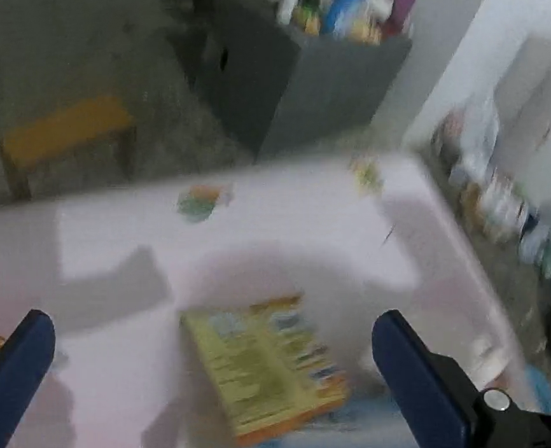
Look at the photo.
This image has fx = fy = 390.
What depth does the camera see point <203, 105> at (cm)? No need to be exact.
It's about 114 cm away.

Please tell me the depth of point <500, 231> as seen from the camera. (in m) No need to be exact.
Roughly 1.21 m from the viewpoint.

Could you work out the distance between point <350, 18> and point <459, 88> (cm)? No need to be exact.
approx 65 cm

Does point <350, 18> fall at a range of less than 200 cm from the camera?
yes

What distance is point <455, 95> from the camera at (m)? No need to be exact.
Approximately 1.29 m.

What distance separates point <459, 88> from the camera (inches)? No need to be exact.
It's 50 in away.

